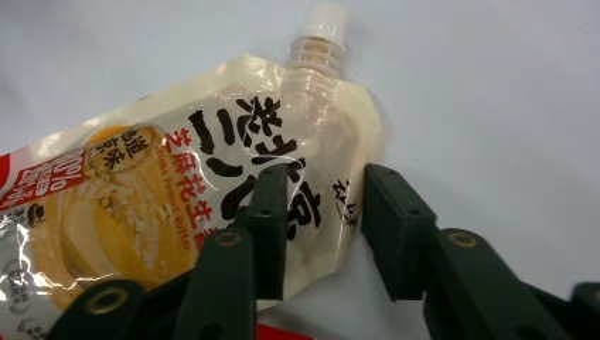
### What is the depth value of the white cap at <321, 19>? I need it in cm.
11.7

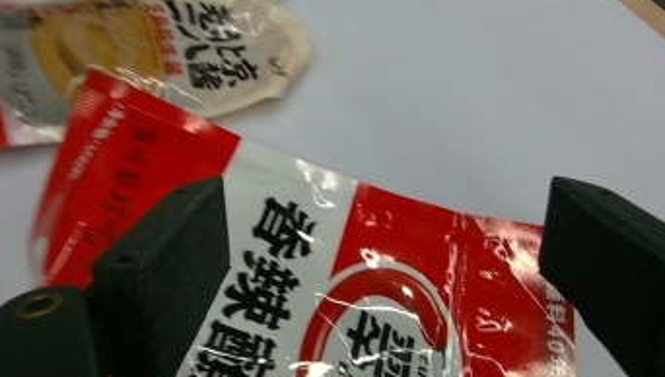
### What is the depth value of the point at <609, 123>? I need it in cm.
26.2

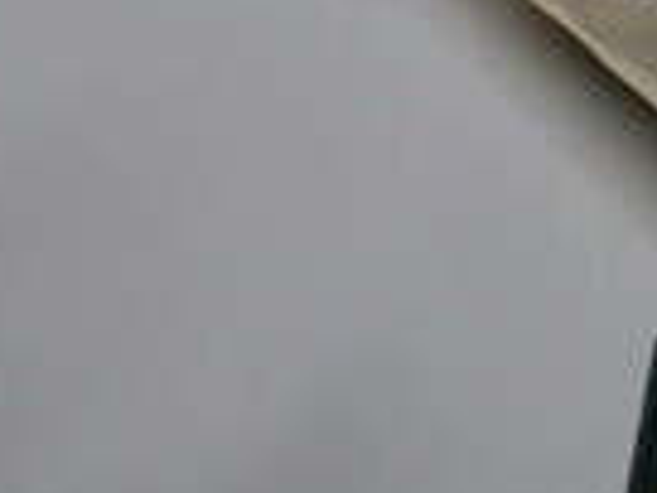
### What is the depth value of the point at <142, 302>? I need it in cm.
16.0

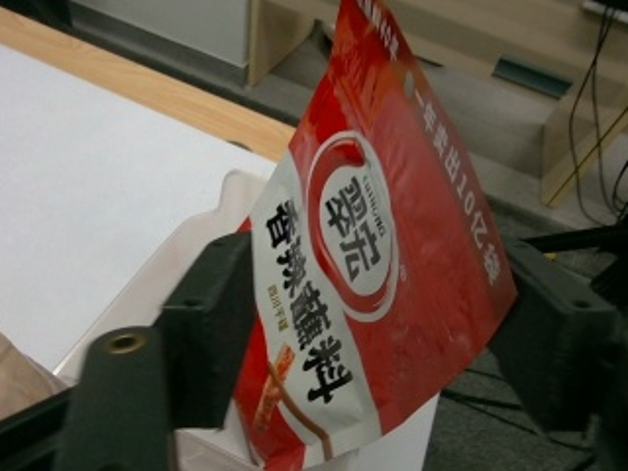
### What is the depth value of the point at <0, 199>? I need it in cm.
33.3

